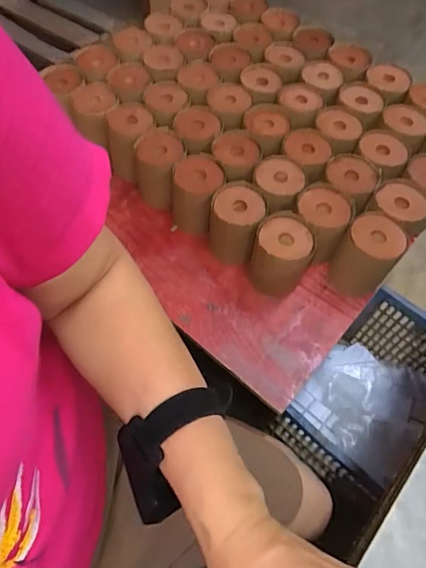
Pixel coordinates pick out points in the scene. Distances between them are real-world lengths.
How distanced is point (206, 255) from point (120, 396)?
0.460 metres

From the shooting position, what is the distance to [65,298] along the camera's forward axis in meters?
0.311

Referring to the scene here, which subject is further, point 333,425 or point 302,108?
point 333,425

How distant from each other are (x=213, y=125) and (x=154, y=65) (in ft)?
0.656

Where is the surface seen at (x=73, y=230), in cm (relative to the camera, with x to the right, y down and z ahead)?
(-7.8, -3.0, 24.0)

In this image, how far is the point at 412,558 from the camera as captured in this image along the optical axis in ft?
1.095

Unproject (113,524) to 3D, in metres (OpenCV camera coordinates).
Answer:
(-0.091, 0.215, 0.403)

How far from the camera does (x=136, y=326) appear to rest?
1.030ft

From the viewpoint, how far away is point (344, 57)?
86.9cm

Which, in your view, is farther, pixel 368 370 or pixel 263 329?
pixel 368 370

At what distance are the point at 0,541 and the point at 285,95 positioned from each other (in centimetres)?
77.3

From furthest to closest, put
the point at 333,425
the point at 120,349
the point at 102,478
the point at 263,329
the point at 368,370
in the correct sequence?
the point at 368,370
the point at 333,425
the point at 263,329
the point at 102,478
the point at 120,349

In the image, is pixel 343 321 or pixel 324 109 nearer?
pixel 343 321

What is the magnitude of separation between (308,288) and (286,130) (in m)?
0.275

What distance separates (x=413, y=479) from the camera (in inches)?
14.15

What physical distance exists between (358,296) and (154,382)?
19.31 inches

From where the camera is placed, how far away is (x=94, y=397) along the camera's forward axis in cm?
38.5

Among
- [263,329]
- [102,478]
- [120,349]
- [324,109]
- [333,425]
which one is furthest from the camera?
[333,425]

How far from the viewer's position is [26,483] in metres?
0.287

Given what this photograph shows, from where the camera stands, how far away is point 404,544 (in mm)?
338

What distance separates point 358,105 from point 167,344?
680mm

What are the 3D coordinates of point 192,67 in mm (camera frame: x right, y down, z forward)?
(-40, -411, 821)

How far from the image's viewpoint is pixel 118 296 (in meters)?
0.317
